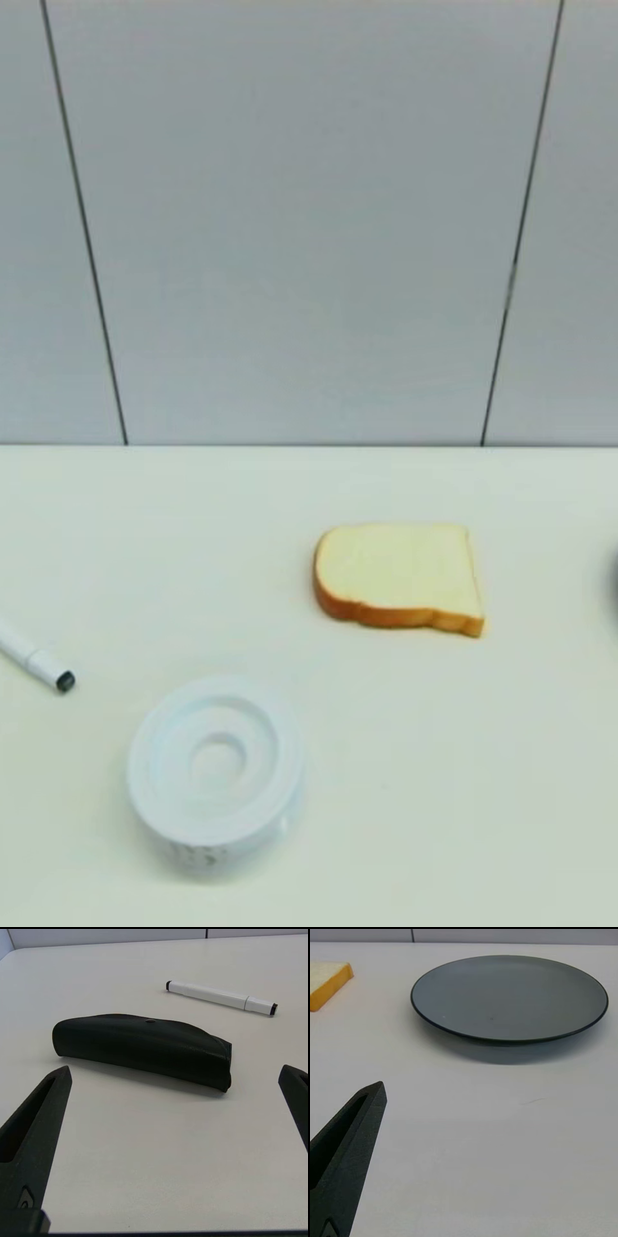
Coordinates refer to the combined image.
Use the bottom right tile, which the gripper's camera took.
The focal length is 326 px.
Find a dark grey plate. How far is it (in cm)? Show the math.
Position in the image: (508, 997)
Endpoints: (412, 990), (607, 1008)
Apparent size = √((607 - 412)² + (1008 - 990)²) = 196 px
True size ≈ 23.9 cm
Depth = focal length · true size / apparent size = 326 · 23.9 / 196 = 39.8 cm
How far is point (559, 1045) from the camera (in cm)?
36.1
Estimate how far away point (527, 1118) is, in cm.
29.0
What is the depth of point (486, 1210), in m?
0.232
